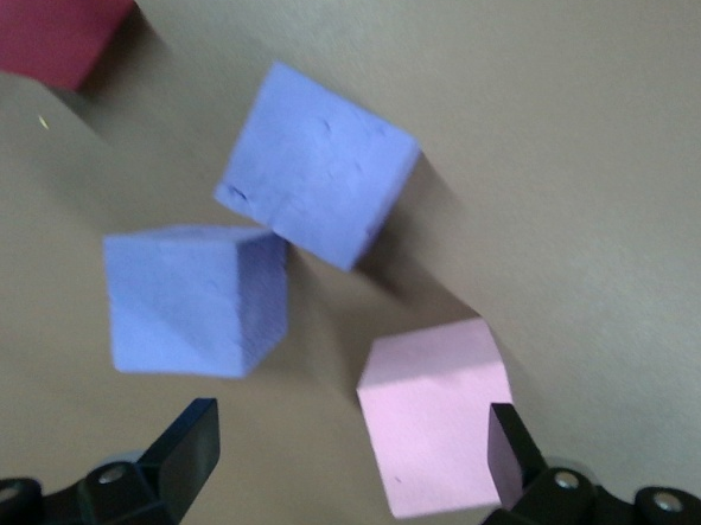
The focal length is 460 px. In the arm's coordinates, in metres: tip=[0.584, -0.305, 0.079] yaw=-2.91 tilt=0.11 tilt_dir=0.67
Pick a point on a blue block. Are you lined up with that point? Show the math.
Blue block: at (320, 170)
Going straight down, the gripper lands at: (363, 398)
Gap right in the image: about -0.014 m
Gap up in the image: about 0.092 m
Image right, in the arm's axes = (cos(yaw), sin(yaw)) = (cos(-2.91), sin(-2.91)) = (-0.973, -0.230)
Image up, in the arm's axes = (-sin(yaw), cos(yaw)) = (0.230, -0.973)
Move = gap right * image right + gap up * image up = -0.014 * (-0.973, -0.230) + 0.092 * (0.230, -0.973) = (0.035, -0.086) m
Target = tip + move = (0.584, -0.305) + (0.035, -0.086) = (0.619, -0.391) m
Distance to move = sqrt(0.035^2 + (-0.086)^2) = 0.093 m
Lined up (within 0.02 m)? 0.093 >= 0.02, so no
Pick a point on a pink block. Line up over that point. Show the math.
Pink block: at (431, 383)
Going straight down, the gripper lands at: (363, 398)
Gap right in the image: about 0.028 m
Gap up in the image: about 0.008 m
Image right, in the arm's axes = (cos(yaw), sin(yaw)) = (cos(-2.91), sin(-2.91)) = (-0.973, -0.230)
Image up, in the arm's axes = (-sin(yaw), cos(yaw)) = (0.230, -0.973)
Move = gap right * image right + gap up * image up = 0.028 * (-0.973, -0.230) + 0.008 * (0.230, -0.973) = (-0.025, -0.014) m
Target = tip + move = (0.584, -0.305) + (-0.025, -0.014) = (0.559, -0.319) m
Distance to move = sqrt((-0.025)^2 + (-0.014)^2) = 0.029 m
Lined up before moving (within 0.02 m)? 0.029 >= 0.02, so no
